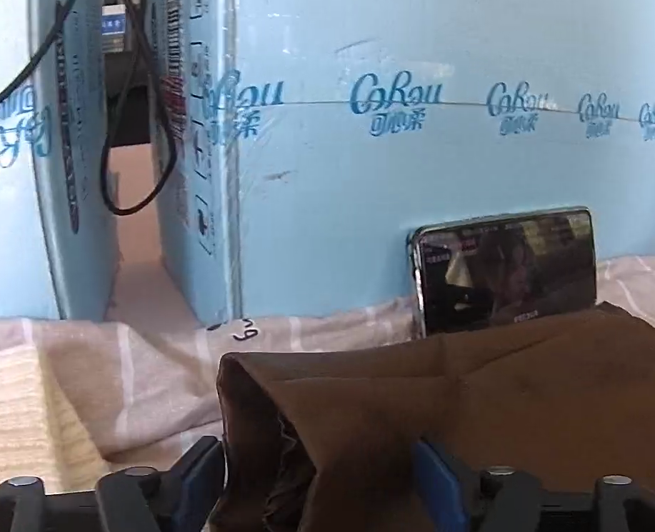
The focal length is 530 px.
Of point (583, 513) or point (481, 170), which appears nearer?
point (583, 513)

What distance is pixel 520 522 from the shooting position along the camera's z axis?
0.256 ft

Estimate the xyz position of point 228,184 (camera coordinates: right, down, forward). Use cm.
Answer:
(-4.3, -3.6, 22.9)

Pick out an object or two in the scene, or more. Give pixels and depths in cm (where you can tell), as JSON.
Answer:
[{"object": "brown garment", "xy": [570, 426]}, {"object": "phone", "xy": [506, 269], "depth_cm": 30.6}, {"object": "blue boxes", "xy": [427, 76], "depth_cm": 25.4}]

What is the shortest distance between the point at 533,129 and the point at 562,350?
0.496 feet

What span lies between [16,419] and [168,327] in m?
0.157

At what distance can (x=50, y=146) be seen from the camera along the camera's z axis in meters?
0.207

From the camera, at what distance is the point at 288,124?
0.230m

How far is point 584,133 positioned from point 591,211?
0.063 metres

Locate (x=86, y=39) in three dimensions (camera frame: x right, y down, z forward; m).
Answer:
(-0.141, -0.137, 0.273)

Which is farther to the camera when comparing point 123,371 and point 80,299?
point 80,299

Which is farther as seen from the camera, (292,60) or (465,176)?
(465,176)

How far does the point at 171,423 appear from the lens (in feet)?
0.661

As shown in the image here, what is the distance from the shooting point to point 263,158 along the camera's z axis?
0.230m

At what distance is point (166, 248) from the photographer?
377 mm

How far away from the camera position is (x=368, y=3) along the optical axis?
225 mm

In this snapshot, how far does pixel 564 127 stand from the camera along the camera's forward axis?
12.38 inches

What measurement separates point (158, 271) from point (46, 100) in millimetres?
202
